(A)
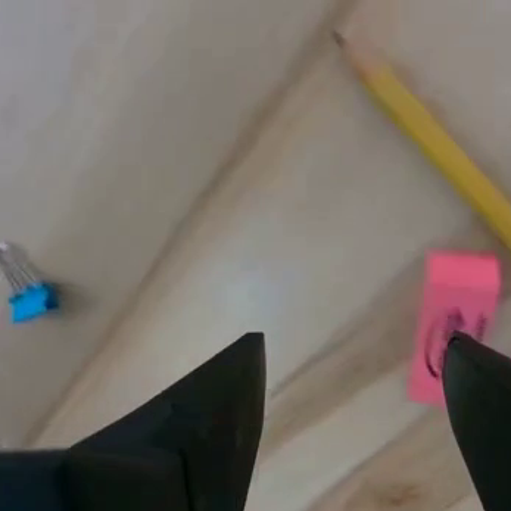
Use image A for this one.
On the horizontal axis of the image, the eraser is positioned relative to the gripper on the right.
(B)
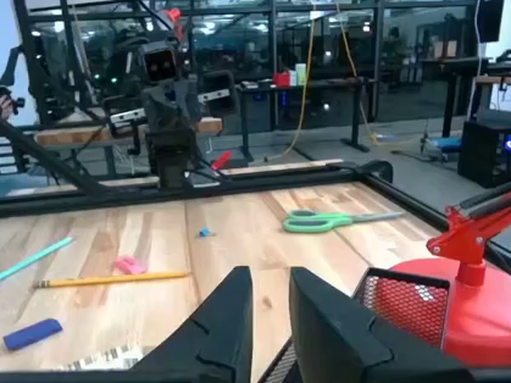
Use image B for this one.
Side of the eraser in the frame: left.
